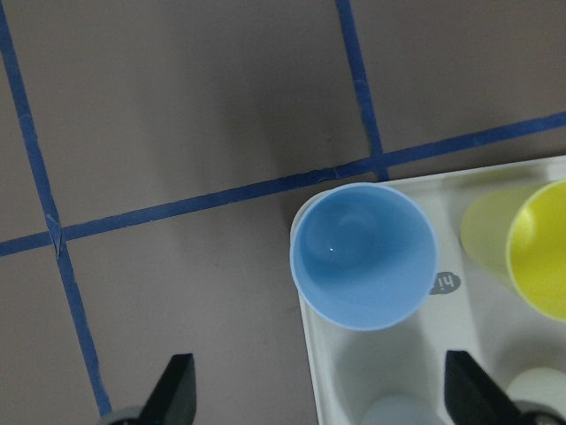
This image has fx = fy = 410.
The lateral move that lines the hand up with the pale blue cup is 4.2 centimetres right.
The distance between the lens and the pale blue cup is 28.6 centimetres.
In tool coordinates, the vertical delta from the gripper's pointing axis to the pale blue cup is 1.6 centimetres up.
